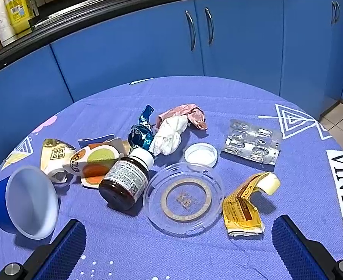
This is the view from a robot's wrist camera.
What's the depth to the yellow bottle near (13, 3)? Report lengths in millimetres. About 560 mm
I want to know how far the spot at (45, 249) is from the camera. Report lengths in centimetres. About 7.7 cm
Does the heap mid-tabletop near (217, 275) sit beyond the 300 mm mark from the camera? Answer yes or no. No
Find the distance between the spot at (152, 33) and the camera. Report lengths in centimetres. About 53.7 cm
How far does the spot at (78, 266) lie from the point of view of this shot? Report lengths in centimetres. About 20.7 cm
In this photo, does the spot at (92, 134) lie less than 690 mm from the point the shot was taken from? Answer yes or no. Yes
